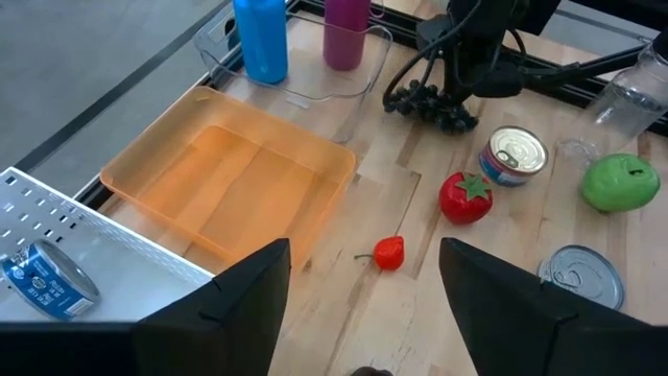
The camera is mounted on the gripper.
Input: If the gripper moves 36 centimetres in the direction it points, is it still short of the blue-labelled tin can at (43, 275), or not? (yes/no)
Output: no
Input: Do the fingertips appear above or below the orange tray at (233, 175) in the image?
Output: below
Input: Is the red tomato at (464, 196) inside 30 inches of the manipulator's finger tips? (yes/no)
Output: yes
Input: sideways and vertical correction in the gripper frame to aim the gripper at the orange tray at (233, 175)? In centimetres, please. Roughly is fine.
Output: 16 centimetres to the left and 9 centimetres down
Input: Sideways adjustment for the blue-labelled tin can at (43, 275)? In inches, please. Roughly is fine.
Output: 11 inches to the left
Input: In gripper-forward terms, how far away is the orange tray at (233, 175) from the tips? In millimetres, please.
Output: 356 millimetres
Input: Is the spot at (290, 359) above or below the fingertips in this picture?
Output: below
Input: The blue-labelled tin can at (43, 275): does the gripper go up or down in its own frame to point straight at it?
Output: down
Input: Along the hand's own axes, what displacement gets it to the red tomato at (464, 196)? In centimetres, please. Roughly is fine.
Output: 15 centimetres to the right, 9 centimetres down and 29 centimetres forward
